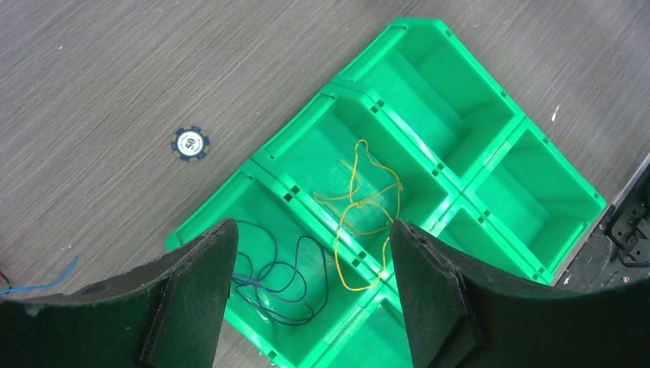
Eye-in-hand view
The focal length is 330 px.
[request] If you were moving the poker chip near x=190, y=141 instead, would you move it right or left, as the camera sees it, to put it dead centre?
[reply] right
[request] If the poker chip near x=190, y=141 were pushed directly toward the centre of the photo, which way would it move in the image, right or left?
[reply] right
